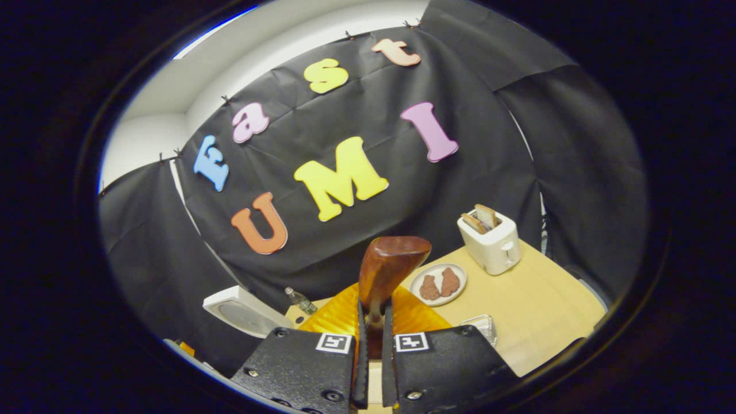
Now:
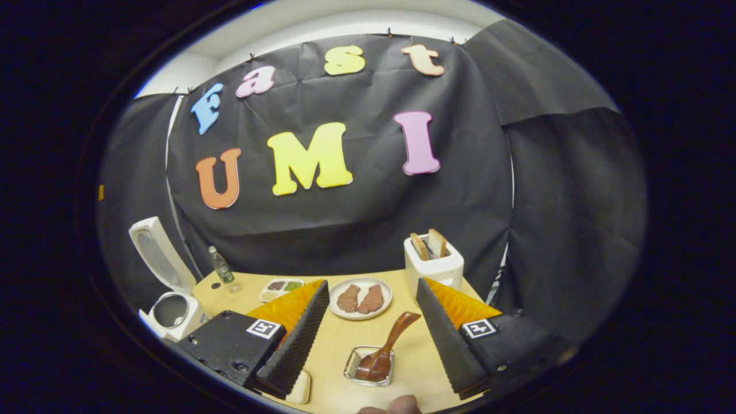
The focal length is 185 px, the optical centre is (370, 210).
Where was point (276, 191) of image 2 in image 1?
[323, 218]
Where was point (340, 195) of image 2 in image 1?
[383, 201]
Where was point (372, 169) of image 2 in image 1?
[402, 168]
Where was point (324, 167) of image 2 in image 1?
[358, 181]
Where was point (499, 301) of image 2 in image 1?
[553, 249]
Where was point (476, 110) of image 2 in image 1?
[464, 84]
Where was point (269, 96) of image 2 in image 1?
[272, 133]
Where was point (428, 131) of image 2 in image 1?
[435, 118]
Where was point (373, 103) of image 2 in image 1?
[374, 108]
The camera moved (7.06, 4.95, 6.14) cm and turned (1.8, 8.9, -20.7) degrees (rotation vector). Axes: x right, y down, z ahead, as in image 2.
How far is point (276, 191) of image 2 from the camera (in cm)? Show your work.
Same point in image 1: (323, 218)
Lens distortion: too large to triangulate
Depth ~ 72.7 cm
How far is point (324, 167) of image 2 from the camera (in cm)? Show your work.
Same point in image 1: (358, 181)
Lens distortion: too large to triangulate
Depth ~ 72.6 cm
